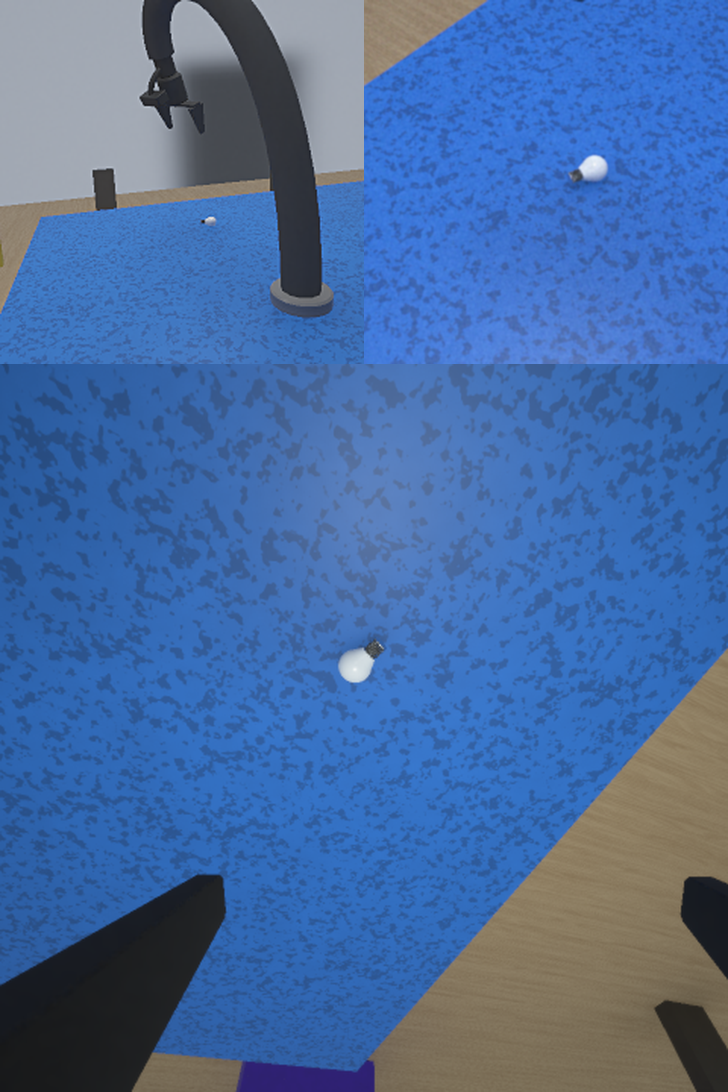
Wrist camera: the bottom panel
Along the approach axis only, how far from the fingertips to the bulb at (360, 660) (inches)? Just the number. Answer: 8.4
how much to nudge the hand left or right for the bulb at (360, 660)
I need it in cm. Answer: left by 4.6
